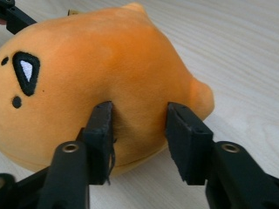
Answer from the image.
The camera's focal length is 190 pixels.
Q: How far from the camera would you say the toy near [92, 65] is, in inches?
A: Approximately 3.3 in.
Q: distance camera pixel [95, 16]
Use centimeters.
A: Close to 10.0 cm.
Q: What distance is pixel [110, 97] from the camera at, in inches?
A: Looks like 3.6 in.
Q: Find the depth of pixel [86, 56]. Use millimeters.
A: It's 84 mm away.
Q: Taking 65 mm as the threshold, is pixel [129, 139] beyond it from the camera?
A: Yes
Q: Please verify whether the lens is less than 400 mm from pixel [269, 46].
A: Yes
